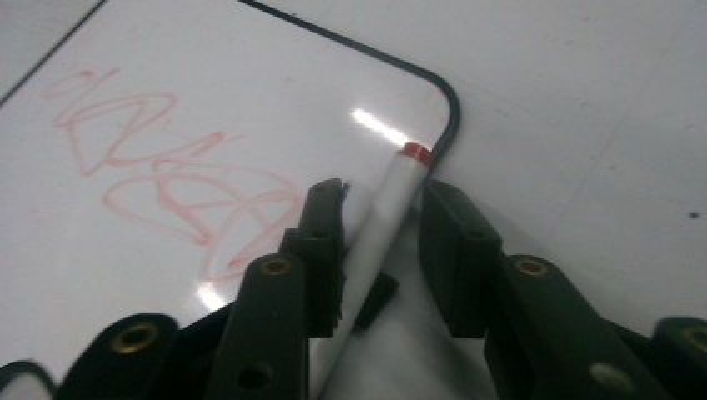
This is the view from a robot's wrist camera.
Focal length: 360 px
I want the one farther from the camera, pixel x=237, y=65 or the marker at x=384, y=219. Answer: That would be pixel x=237, y=65.
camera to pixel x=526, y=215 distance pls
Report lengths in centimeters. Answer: 10.7 cm.
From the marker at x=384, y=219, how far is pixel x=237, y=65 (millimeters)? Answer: It's about 106 mm.
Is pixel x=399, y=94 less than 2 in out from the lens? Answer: No.
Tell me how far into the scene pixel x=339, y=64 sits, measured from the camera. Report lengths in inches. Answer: The camera is 5.6 in from pixel x=339, y=64.
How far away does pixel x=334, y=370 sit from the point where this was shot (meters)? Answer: Pixel x=334, y=370 sits about 0.104 m away.
